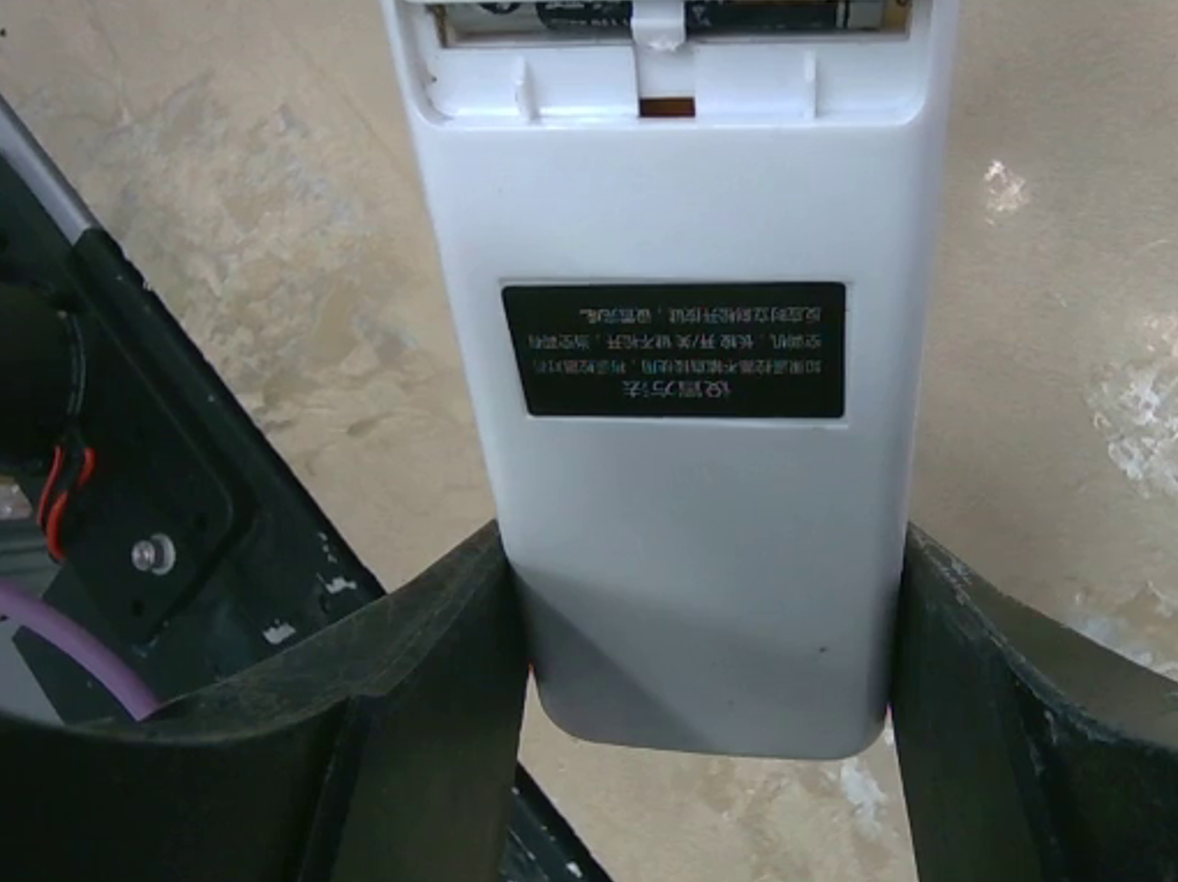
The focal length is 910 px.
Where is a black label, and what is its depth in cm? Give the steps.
Position in the image: (673, 347)
Endpoints: (516, 350), (844, 350)
Size in the image = 844 - 516 = 328 px
Actual size ~ 3.7 cm
Depth = focal length * actual size / size in the image = 910 * 3.7 / 328 = 10.3 cm
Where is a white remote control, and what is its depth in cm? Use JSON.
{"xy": [701, 208], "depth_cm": 9.2}
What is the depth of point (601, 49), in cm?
8.5
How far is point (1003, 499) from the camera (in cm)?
21.4
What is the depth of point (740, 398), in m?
0.104
